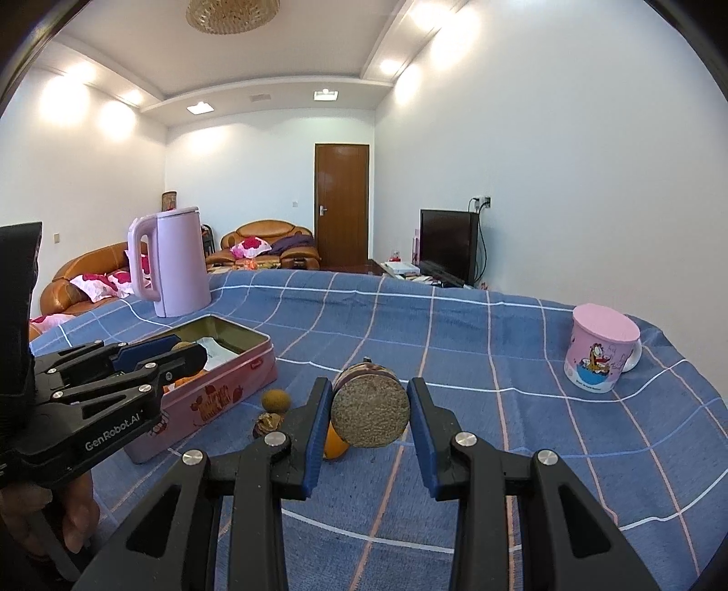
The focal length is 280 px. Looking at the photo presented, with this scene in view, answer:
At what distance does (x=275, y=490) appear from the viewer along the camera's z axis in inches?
2.37

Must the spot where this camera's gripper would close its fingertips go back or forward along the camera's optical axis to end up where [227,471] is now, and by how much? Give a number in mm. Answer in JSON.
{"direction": "back", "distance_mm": 66}

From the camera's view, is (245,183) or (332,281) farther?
(245,183)

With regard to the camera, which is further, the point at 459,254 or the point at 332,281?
the point at 459,254

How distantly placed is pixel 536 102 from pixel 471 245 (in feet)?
3.077

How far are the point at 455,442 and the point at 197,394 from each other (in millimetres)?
228

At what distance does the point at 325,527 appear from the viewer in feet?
0.456

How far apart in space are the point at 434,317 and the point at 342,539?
13.05 inches

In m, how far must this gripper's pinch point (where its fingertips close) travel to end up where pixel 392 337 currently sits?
0.274

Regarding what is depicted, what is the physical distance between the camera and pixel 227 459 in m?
0.068

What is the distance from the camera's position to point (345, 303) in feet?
1.495

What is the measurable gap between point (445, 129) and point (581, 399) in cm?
228.0

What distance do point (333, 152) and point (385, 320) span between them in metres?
4.355

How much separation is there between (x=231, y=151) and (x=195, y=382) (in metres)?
4.672

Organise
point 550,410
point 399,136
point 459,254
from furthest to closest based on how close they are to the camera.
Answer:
point 399,136 → point 459,254 → point 550,410

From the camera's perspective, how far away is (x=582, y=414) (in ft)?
0.723

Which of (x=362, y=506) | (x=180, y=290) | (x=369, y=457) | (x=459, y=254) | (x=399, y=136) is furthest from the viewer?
(x=399, y=136)

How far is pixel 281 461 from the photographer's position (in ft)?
0.229

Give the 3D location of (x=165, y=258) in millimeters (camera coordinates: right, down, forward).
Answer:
(-391, -105, 431)

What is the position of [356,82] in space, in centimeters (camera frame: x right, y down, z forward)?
(-14.5, -303.6, 274.9)

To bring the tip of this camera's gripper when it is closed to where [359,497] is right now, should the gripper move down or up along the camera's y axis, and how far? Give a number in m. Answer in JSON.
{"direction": "down", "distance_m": 0.091}

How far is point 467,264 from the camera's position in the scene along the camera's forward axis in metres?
1.571

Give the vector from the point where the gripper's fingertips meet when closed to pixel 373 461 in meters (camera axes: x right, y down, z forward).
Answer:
(0.004, 0.079, 0.067)

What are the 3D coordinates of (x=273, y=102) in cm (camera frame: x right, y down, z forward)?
(-144.4, -323.7, 322.5)

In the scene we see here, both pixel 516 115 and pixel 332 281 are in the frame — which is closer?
pixel 332 281

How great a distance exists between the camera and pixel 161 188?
3.308 m

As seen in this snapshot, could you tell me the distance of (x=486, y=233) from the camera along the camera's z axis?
1.585 metres
